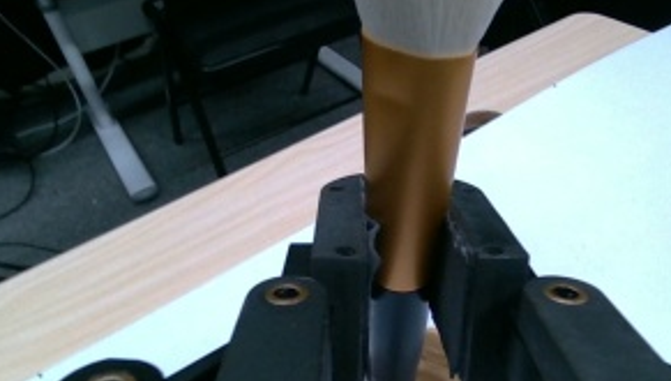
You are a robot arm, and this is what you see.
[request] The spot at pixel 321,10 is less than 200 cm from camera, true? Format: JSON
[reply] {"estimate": true}
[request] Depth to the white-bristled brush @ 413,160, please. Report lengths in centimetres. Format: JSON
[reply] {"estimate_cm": 8.5}
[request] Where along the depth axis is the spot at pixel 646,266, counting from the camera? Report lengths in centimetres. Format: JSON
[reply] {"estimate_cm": 27.0}
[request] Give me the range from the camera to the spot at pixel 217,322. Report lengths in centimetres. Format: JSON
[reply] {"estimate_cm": 26.9}
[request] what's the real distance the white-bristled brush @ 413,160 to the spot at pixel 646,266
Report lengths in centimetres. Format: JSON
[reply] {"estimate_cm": 25.1}
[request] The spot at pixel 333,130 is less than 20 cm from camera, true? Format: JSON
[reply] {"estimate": false}
